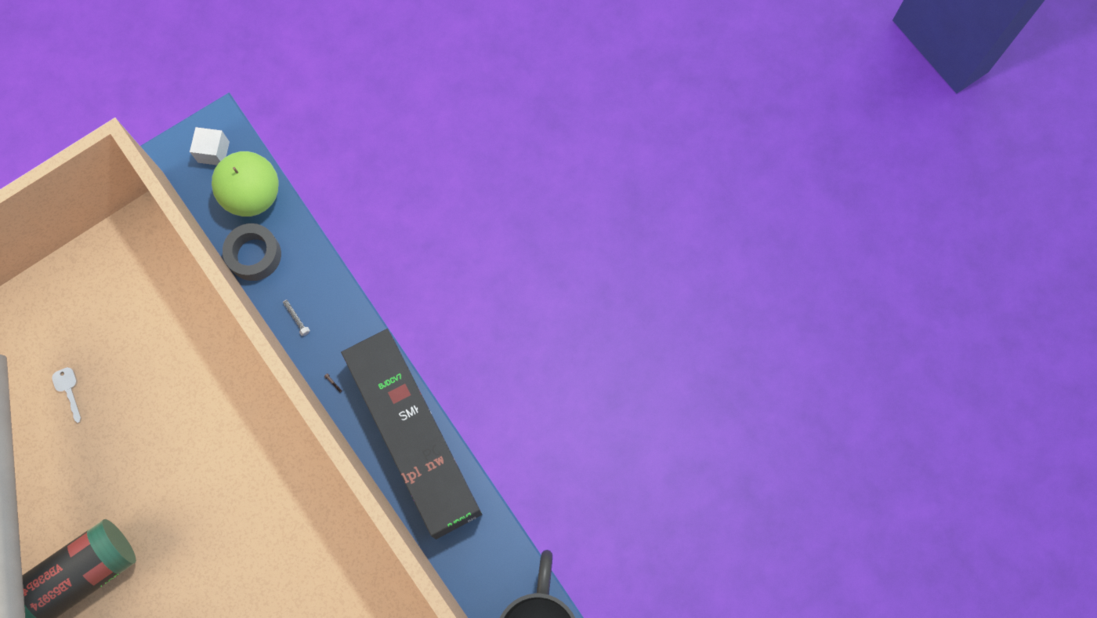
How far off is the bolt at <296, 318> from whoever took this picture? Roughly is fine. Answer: 41 inches.
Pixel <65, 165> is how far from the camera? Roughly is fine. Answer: 38 inches.
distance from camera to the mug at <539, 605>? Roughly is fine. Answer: 38 inches.
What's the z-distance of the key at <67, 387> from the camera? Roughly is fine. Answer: 40 inches.
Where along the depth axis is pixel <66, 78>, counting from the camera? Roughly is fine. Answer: 80 inches.
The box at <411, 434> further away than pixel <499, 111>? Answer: No.
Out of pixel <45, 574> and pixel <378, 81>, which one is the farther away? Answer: Pixel <378, 81>.
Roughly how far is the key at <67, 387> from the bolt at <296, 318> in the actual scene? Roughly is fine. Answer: 8 inches.
